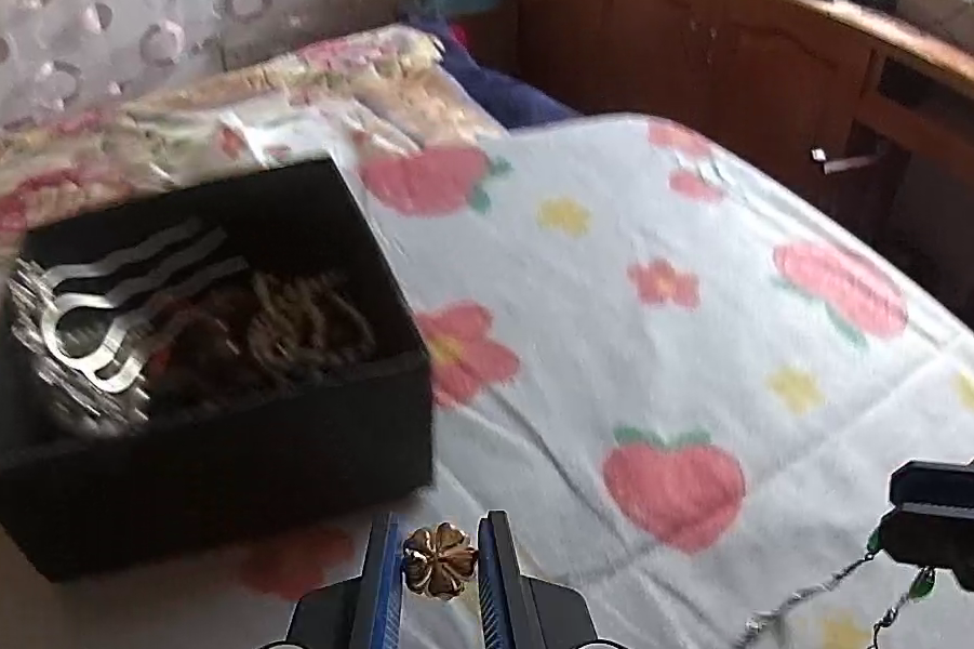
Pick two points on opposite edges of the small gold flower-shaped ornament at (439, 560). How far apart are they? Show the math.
Real span ≈ 1.5 cm
Edges: (439, 522), (439, 599)
Span in pixels = 599 - 522 = 77 px
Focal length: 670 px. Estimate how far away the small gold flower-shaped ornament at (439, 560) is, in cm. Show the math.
Depth = focal length * real span / span in pixels = 670 * 1.5 / 77 = 13.1 cm
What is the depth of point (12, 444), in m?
0.163
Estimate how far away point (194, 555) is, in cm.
18.5
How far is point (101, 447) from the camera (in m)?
0.143
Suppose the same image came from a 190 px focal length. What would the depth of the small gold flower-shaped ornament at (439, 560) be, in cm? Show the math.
Depth = focal length * real span / span in pixels = 190 * 1.5 / 77 = 3.7 cm
